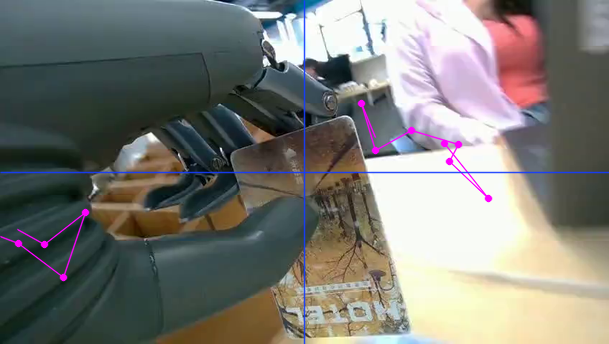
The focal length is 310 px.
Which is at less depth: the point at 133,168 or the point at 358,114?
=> the point at 133,168
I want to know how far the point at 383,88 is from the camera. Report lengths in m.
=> 2.33 m
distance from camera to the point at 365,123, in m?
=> 2.50 m
